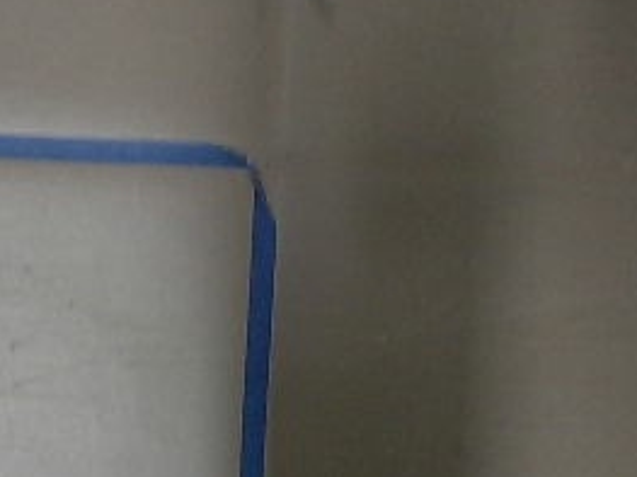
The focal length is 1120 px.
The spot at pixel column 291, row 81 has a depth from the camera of forty-five centimetres.
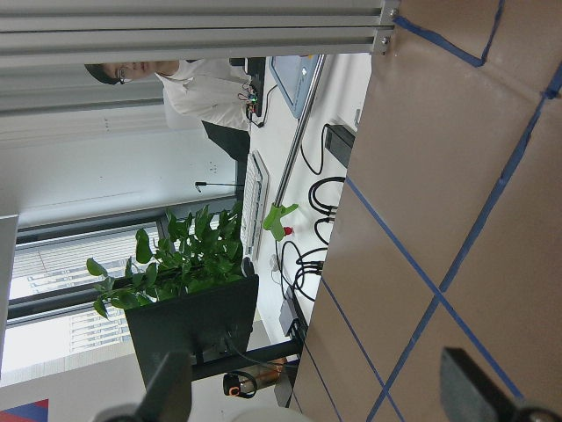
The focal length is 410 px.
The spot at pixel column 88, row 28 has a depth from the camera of thirty-six centimetres.
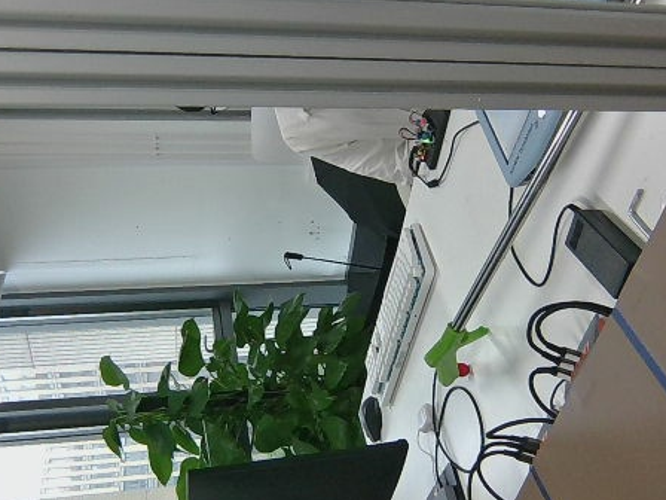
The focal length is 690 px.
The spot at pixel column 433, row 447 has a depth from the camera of one hundred twenty-five centimetres.
